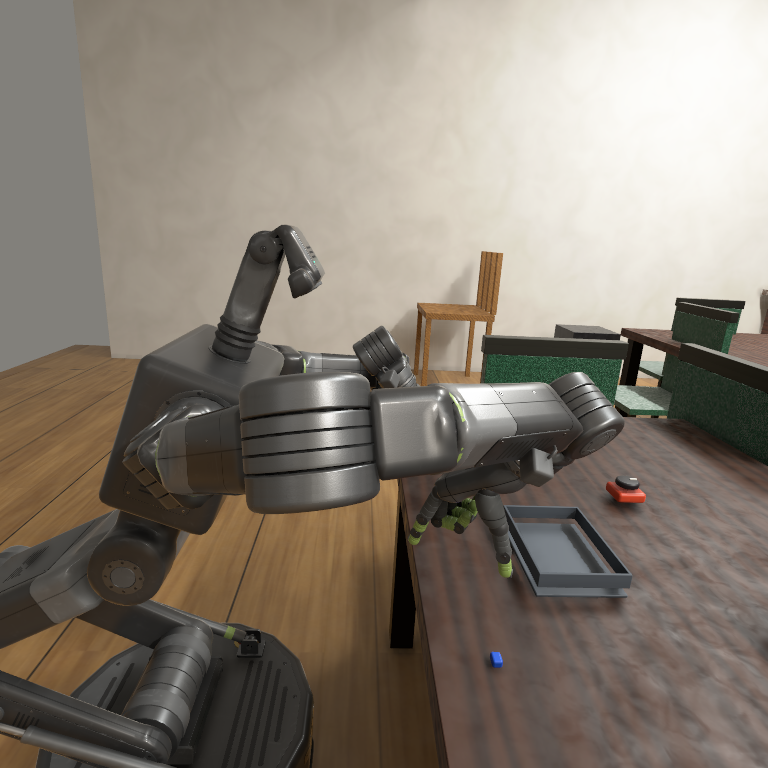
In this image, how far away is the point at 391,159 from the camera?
168.37 inches

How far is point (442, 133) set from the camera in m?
4.24

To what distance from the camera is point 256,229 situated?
4392 mm

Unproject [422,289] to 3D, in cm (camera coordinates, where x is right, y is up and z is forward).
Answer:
(36.0, 88.4, 460.4)

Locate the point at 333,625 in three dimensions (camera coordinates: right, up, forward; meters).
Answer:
(-0.163, -0.779, 1.588)

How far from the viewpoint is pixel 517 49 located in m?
4.08

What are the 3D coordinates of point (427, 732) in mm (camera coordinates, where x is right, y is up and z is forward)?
(111, -890, 1257)

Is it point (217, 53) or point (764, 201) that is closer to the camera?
point (217, 53)

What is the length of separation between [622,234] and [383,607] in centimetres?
419.7

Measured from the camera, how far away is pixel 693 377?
1.41 meters

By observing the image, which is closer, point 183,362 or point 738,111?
point 183,362

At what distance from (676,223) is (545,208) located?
4.074 feet

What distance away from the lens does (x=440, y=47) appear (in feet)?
13.30

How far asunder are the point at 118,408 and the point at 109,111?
8.422 ft

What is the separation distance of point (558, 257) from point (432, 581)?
14.508 ft

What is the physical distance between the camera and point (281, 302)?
15.035 ft

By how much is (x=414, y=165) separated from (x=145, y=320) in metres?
2.82

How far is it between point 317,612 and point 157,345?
12.266ft

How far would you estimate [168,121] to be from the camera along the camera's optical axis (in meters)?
4.12

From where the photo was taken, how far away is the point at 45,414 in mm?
3208

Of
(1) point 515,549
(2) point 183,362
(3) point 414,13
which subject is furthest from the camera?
(3) point 414,13

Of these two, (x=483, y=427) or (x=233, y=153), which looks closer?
(x=483, y=427)

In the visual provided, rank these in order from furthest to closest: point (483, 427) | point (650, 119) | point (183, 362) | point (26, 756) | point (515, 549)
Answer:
point (650, 119) → point (26, 756) → point (515, 549) → point (183, 362) → point (483, 427)
